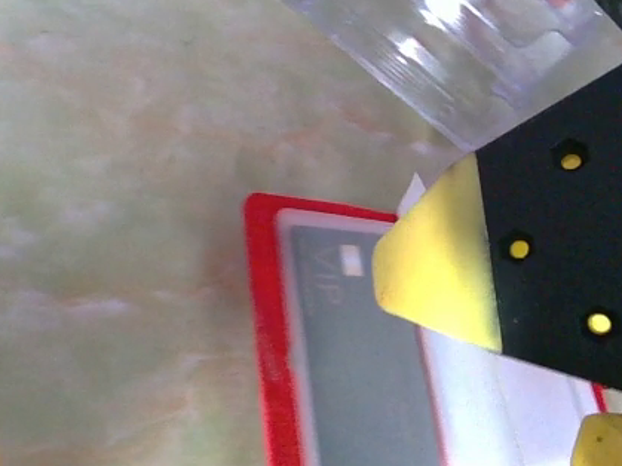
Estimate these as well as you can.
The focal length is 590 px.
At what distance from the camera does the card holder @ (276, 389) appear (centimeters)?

17.9 cm.

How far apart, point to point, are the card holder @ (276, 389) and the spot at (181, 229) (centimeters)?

6.2 cm.

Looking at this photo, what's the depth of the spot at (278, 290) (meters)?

0.190 m.

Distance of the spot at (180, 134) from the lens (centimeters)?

20.9 cm.

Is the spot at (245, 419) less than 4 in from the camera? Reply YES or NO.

NO.

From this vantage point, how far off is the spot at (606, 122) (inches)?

3.8 in.

